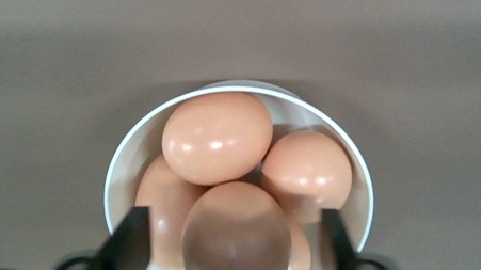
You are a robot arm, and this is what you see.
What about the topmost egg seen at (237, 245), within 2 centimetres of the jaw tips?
Yes.
